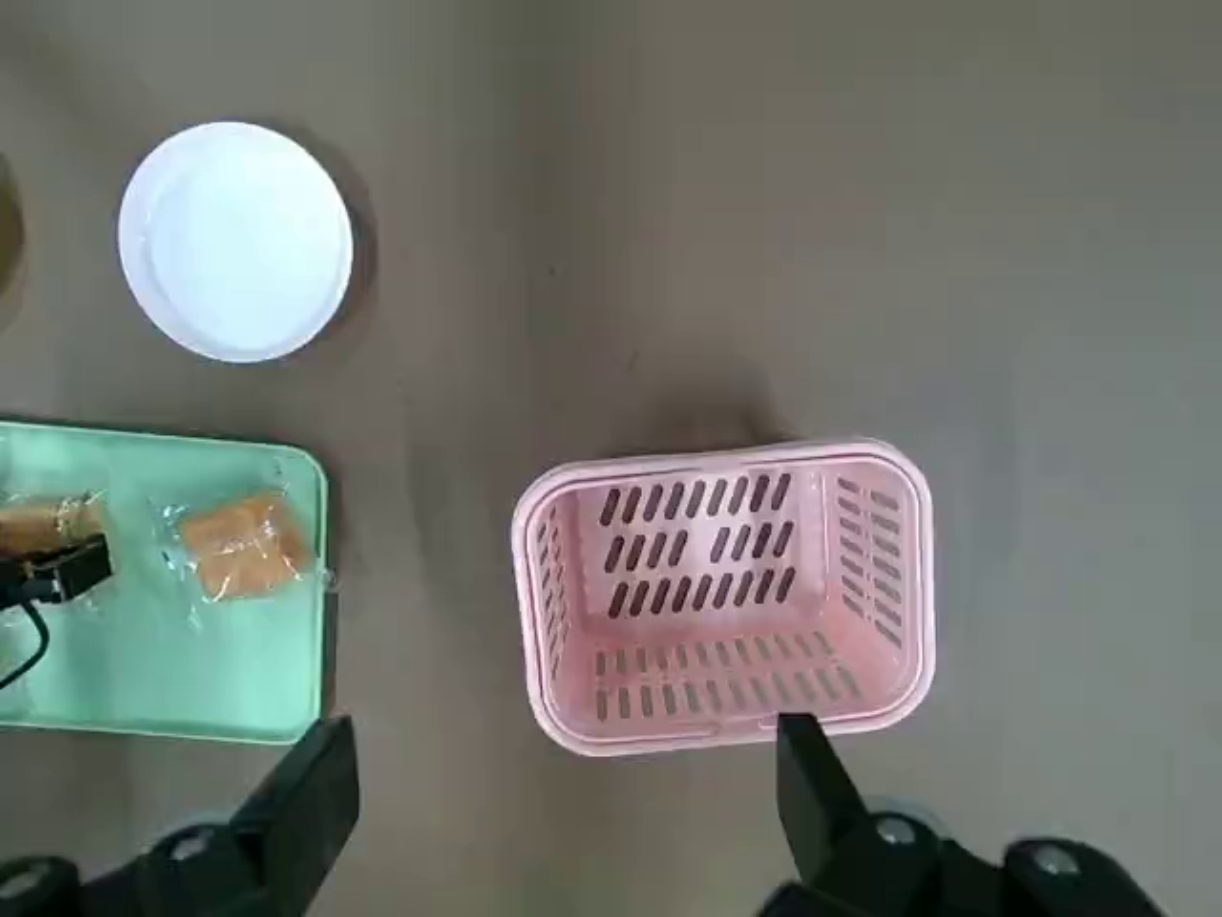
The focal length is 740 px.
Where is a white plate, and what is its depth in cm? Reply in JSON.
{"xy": [235, 228], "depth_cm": 59.2}
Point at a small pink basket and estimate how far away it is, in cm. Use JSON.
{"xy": [707, 593], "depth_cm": 64.4}
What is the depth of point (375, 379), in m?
0.61
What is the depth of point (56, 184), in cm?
58.9
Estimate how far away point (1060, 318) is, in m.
0.61
